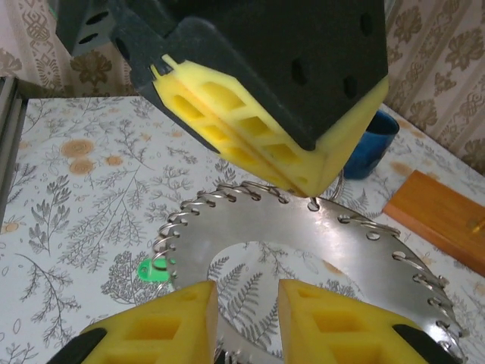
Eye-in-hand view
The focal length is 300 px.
- Relative to where the hand is now, is the blue mug left or right?
- Right
- tcp to the blue mug along the approach axis, how far
- 311 millimetres
